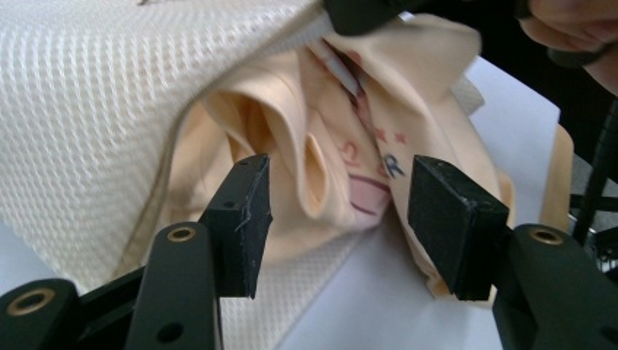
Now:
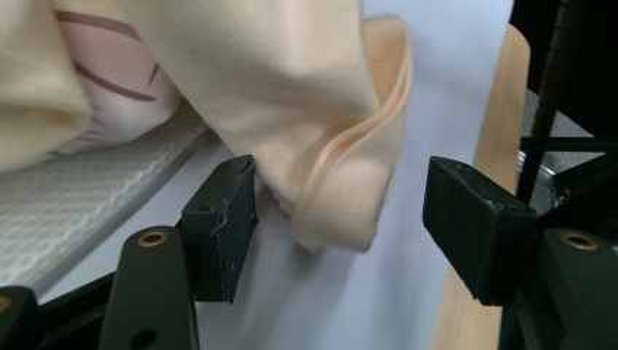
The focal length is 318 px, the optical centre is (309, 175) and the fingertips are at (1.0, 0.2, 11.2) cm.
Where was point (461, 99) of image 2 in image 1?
[524, 196]
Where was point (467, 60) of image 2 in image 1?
[527, 162]
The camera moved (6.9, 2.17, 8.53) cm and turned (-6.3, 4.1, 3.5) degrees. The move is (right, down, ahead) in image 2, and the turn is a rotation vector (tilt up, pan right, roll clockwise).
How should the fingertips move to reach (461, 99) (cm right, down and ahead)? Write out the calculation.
In image 1: (524, 196)
Lens distortion: small
Corrected for the turn = (524, 196) rotated by (6.3, -4.1, -3.5) degrees = (492, 149)
Shift in y = 149 - 99 = 50 px
Pixels from centre = 149 - 175 = -26 px
Depth = (focal length · move down - pixels from centre · move ahead) / shift = (318 · 2.17 - (-26) · 8.53) / 50 = (690.06 - (-221.78)) / 50 = 911.84 / 50 = 18.2 cm
Right of the camera = (x - centre x) · depth / focal length = (461 - 309) · 18.2 / 318 = 8.7 cm
Down from the camera = (y - centre y) · depth / focal length = (99 - 175) · 18.2 / 318 = -4.3 cm
Offset = (right, down, depth) - fingertips = (8.7, -4.3, 18.2) - (1.0, 0.2, 11.2) = (7.7, -4.5, 7.0) cm
Between the fingers? no
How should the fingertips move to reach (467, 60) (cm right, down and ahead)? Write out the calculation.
In image 1: (527, 162)
Lens distortion: small
Corrected for the turn = (527, 162) rotated by (6.3, -4.1, -3.5) degrees = (495, 116)
Shift in y = 116 - 60 = 56 px
Pixels from centre = 116 - 175 = -59 px
Depth = (focal length · move down - pixels from centre · move ahead) / shift = (318 · 2.17 - (-59) · 8.53) / 56 = (690.06 - (-503.27)) / 56 = 1193.33 / 56 = 21.3 cm
Right of the camera = (x - centre x) · depth / focal length = (467 - 309) · 21.3 / 318 = 10.6 cm
Down from the camera = (y - centre y) · depth / focal length = (60 - 175) · 21.3 / 318 = -7.7 cm
Offset = (right, down, depth) - fingertips = (10.6, -7.7, 21.3) - (1.0, 0.2, 11.2) = (9.6, -7.9, 10.1) cm
Between the fingers? no
